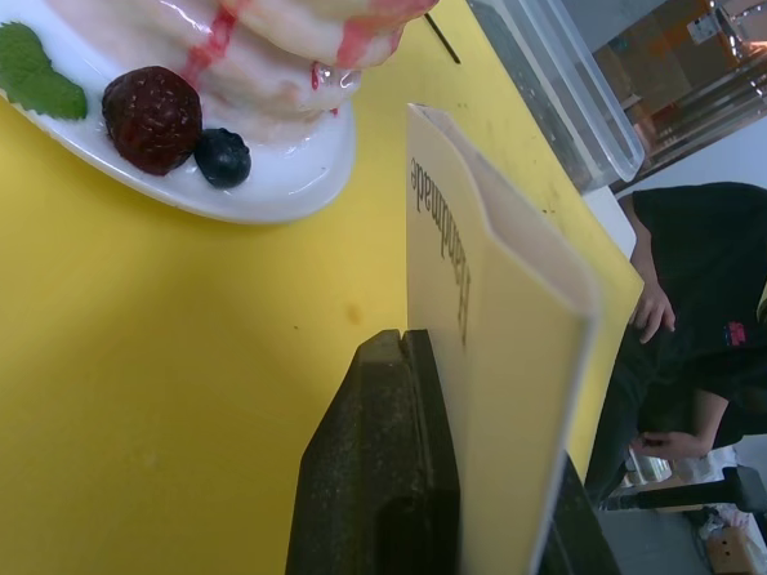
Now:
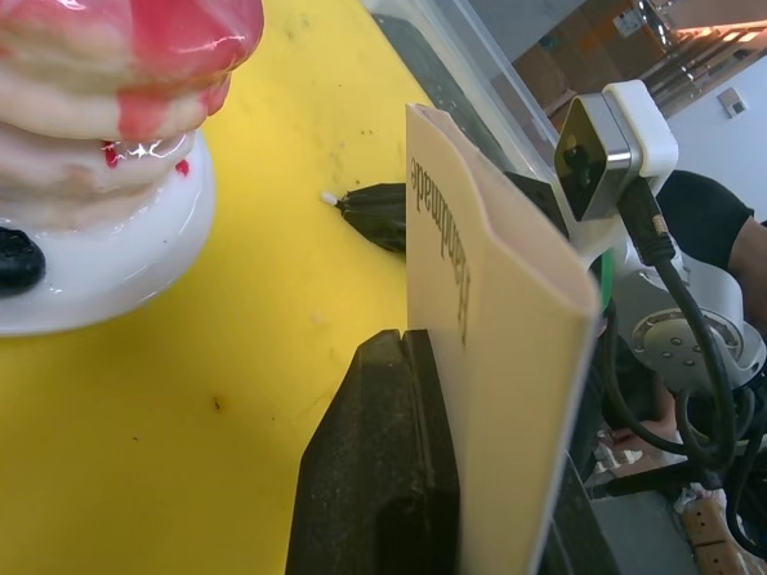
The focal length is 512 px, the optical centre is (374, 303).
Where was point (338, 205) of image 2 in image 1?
hidden
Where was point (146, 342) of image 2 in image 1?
[301, 253]
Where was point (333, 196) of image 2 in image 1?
hidden
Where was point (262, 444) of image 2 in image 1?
hidden
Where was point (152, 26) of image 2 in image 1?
out of view
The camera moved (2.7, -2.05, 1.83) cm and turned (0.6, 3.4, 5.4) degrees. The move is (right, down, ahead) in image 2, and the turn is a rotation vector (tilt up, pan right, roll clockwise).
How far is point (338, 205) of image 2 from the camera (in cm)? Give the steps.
Same point in image 1: hidden, so can't triangulate
Depth ≈ 22.9 cm
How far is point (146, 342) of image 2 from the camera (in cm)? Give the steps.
Same point in image 1: (301, 253)
Lens distortion: small
With the camera's turn undone = (301, 253) rotated by (-0.6, -3.4, -5.4) degrees = (266, 266)
Disparity in x = 266 - 146 = 120 px
Pixels from centre = 266 - 374 = -108 px
Depth = (focal length * move right - pixels from centre * move ahead) / disparity = (512 * 2.7 - (-108) * 1.83) / 120 = (1382.4 - (-197.64)) / 120 = 1580.04 / 120 = 13.2 cm
